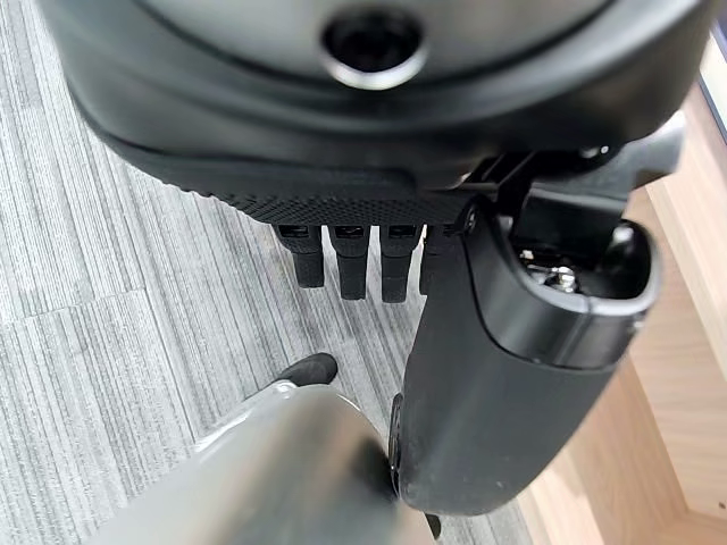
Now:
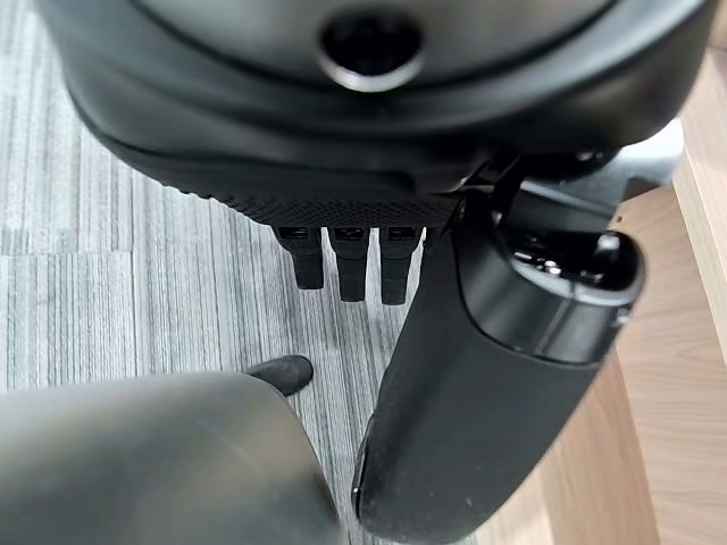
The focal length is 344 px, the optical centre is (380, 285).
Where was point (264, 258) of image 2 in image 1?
[267, 268]
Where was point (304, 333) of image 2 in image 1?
[320, 330]
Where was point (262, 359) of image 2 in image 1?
[289, 362]
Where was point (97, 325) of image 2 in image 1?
[133, 363]
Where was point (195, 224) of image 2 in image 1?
[196, 249]
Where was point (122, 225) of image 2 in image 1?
[129, 265]
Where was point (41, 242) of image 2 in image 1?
[58, 297]
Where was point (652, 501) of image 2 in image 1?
[650, 413]
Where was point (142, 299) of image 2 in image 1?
[167, 330]
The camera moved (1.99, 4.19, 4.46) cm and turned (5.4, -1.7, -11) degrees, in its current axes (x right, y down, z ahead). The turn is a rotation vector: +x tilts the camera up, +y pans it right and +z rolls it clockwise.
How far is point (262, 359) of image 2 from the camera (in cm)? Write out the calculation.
Match in image 1: (289, 362)
Lens distortion: small
With the camera's turn undone = (289, 362) rotated by (-5.4, 1.7, 11) degrees = (281, 378)
Disparity in x = 281 − 262 = 19 px
Pixels from centre = 281 − 380 = -99 px
Depth = (focal length × move right − pixels from centre × move ahead) / disparity = (344 × 1.99 − (-99) × 4.46) / 19 = (684.56 − (-441.54)) / 19 = 1126.1 / 19 = 59.3 cm
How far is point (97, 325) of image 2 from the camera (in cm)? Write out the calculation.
Match in image 1: (133, 363)
Lens distortion: small
With the camera's turn undone = (133, 363) rotated by (-5.4, 1.7, 11) degrees = (130, 348)
Disparity in x = 130 − 97 = 33 px
Pixels from centre = 130 − 380 = -250 px
Depth = (focal length × move right − pixels from centre × move ahead) / disparity = (344 × 1.99 − (-250) × 4.46) / 33 = (684.56 − (-1115)) / 33 = 1799.56 / 33 = 54.5 cm
